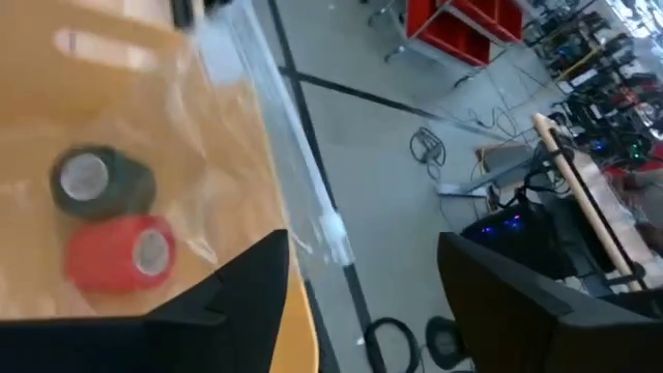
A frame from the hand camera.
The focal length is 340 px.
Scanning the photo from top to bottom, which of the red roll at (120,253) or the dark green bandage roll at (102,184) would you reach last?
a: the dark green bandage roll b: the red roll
b
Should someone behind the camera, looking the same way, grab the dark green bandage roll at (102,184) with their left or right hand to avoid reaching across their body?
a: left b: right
a
